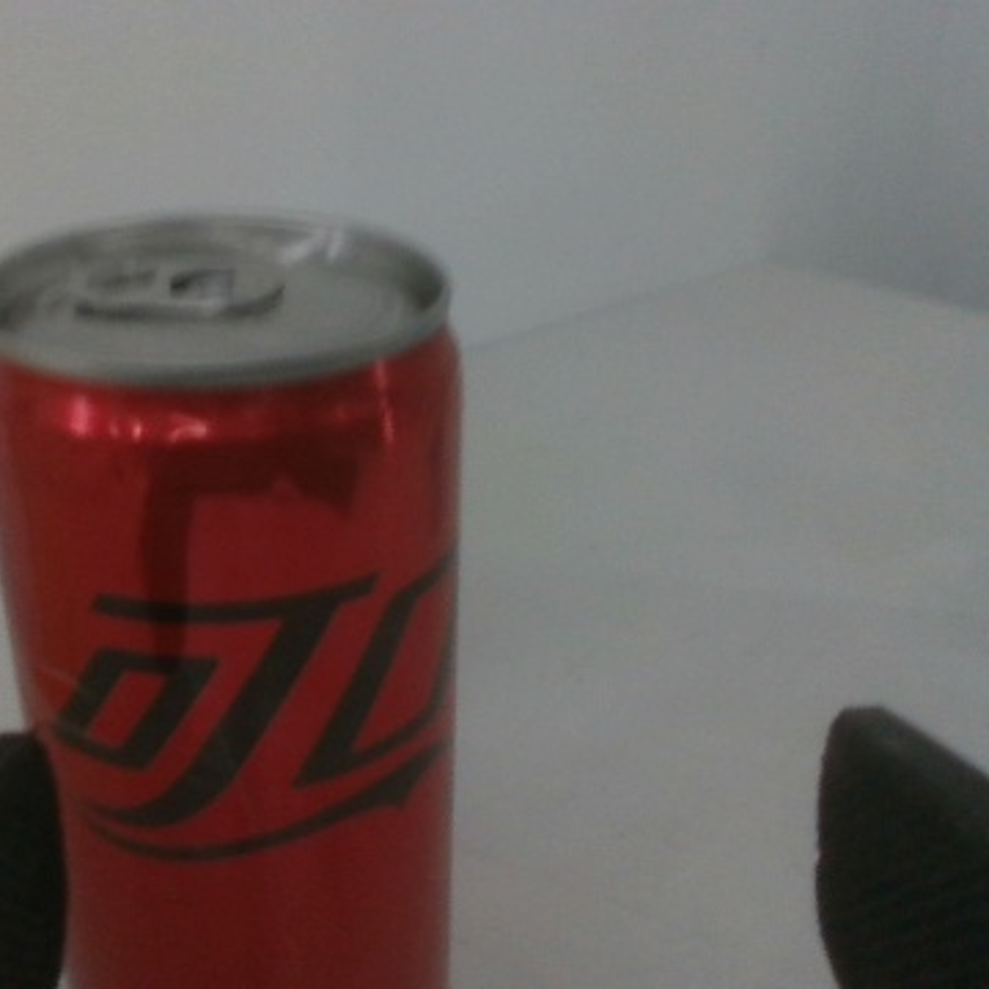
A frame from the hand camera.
[request] If the can near 215,380 were pushed a little toward the right edge of the frame, would it get farther from the centre?
[reply] no
[request] If the photo were rotated 180 degrees, which side would the can near 215,380 end up on, right or left?
[reply] right
